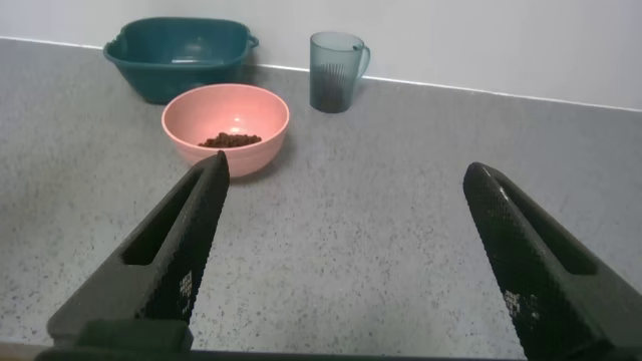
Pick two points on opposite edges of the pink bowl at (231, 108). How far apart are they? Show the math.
True size ≈ 14.9 cm
Opposite edges: (166, 107), (282, 143)
Size in pixels = √((282 − 166)² + (143 − 107)²) = 121 px
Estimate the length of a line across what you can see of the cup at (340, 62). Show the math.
True size ≈ 13.0 cm
Opposite edges: (340, 32), (340, 111)
Size in pixels = 111 − 32 = 79 px
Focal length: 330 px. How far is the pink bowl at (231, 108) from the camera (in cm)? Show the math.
Distance from the camera = focal length × true size ÷ size in pixels = 330 × 14.9 ÷ 121 = 40.6 cm
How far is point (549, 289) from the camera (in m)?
0.08
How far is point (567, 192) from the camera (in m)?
0.45
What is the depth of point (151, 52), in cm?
58.0
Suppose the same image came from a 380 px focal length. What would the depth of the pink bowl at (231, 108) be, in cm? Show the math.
Distance from the camera = focal length × true size ÷ size in pixels = 380 × 14.9 ÷ 121 = 46.8 cm
